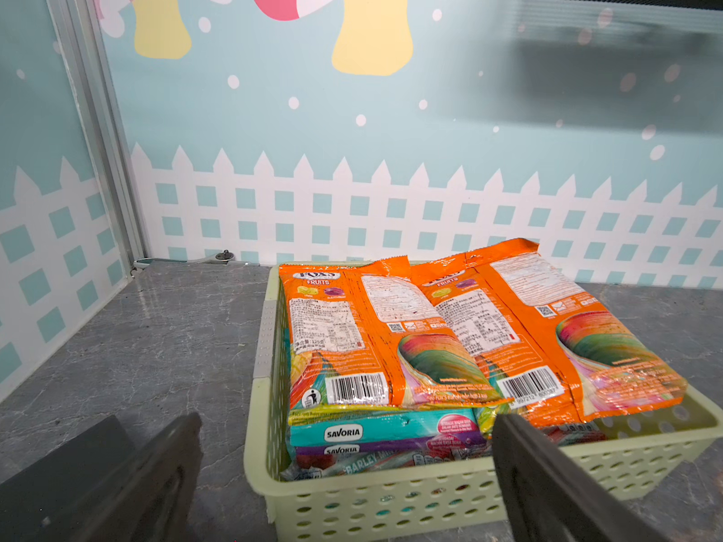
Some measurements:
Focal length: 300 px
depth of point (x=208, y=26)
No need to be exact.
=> It's roughly 363 mm from the lens.
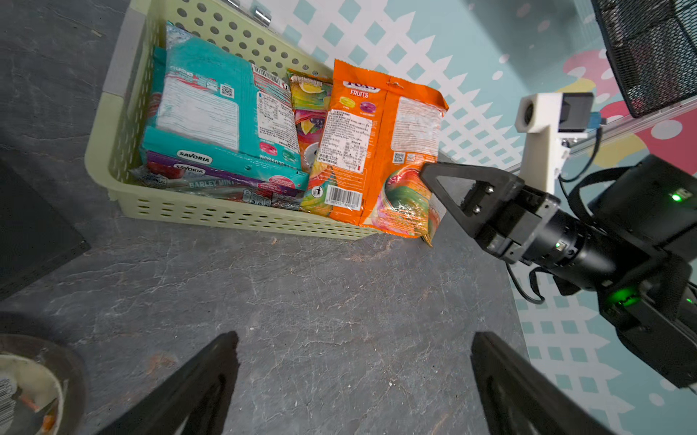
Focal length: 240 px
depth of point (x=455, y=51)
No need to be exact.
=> It's roughly 489 mm from the lens.
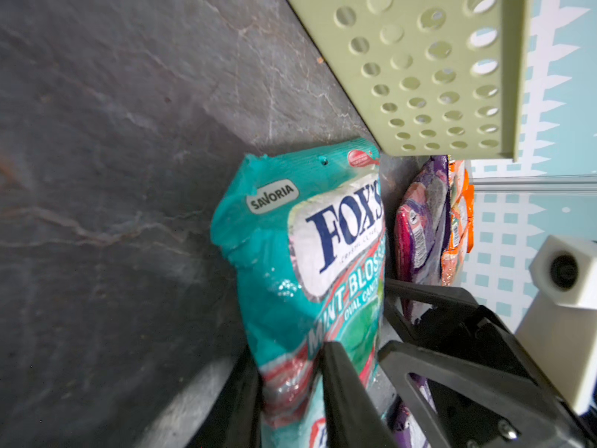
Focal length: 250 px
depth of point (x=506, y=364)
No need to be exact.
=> It's roughly 166 mm from the lens.
